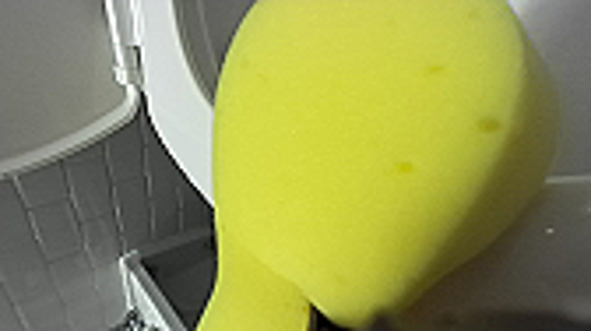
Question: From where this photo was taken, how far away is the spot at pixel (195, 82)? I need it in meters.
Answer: Approx. 0.27m

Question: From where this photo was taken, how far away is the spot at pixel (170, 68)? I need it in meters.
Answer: Approx. 0.28m

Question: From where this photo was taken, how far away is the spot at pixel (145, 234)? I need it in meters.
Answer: Approx. 0.86m

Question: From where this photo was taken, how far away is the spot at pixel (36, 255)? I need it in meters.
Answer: Approx. 0.66m

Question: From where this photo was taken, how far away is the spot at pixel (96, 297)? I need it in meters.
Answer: Approx. 0.83m

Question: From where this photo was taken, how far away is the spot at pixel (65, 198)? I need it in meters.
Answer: Approx. 0.65m

